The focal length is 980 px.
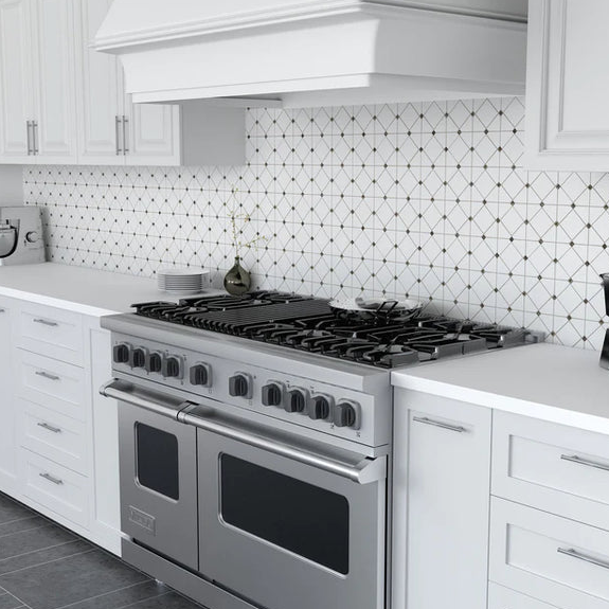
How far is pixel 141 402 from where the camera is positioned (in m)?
3.16

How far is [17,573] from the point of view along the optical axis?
136 inches

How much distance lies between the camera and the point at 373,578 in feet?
8.26

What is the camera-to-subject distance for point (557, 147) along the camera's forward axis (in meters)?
2.43

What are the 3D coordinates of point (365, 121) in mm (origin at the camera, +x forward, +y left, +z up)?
(3304, -208, 619)

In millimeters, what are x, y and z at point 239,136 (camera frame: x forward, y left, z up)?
(3793, 251, 653)

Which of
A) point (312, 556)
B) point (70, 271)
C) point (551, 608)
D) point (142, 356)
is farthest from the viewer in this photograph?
point (70, 271)

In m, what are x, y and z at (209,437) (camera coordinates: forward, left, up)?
(2.95, 0.29, -0.40)

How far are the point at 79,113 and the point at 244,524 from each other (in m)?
2.02

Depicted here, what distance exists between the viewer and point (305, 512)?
266 centimetres

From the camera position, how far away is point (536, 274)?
2.88m

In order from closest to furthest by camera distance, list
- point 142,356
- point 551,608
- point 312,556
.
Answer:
point 551,608, point 312,556, point 142,356

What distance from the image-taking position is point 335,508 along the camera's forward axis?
2.58 meters

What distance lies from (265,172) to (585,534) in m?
2.05

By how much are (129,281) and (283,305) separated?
105cm

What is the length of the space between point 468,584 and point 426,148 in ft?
4.57

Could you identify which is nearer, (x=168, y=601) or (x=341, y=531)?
(x=341, y=531)

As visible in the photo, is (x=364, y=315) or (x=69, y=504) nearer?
(x=364, y=315)

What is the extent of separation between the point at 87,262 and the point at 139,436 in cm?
168

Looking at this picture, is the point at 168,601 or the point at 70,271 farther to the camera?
the point at 70,271

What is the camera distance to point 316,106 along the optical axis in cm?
344

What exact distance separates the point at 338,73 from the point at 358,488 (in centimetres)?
107

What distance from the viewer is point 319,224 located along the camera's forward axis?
11.6 ft
